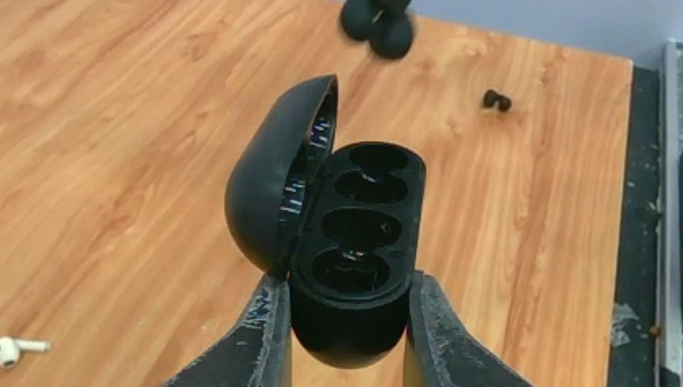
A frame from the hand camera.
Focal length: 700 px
Can you tell if the spot at pixel (553, 114) is closer to the camera than the spot at pixel (49, 202)?
(a) No
(b) Yes
Answer: a
Can you tell if the spot at pixel (539, 376) is closer to the camera than the spot at pixel (584, 166)?
(a) Yes
(b) No
Answer: a
What's the depth to the spot at pixel (43, 238)?
(a) 34.3 centimeters
(b) 51.5 centimeters
(c) 116.1 centimeters
(d) 77.3 centimeters
Answer: b
Compute the depth of the spot at pixel (69, 269) in camera coordinates.
(a) 31.0 centimeters
(b) 49.4 centimeters
Answer: b
How far apart, point to point, are the spot at pixel (57, 199) and the spot at pixel (539, 376)?
(a) 37.6 centimeters
(b) 56.4 centimeters
Answer: a
